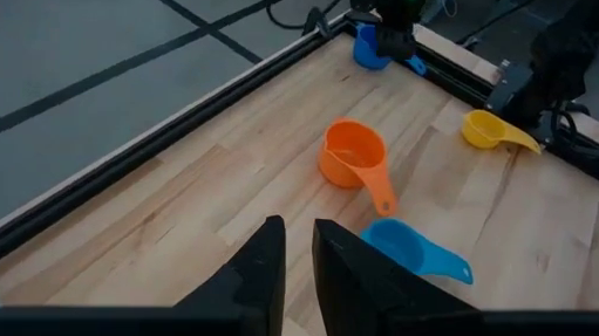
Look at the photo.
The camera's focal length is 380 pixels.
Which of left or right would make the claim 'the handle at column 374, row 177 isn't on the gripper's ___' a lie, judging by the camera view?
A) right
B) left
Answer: A) right
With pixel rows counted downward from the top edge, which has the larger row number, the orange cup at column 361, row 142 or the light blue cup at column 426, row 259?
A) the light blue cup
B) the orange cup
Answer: A) the light blue cup
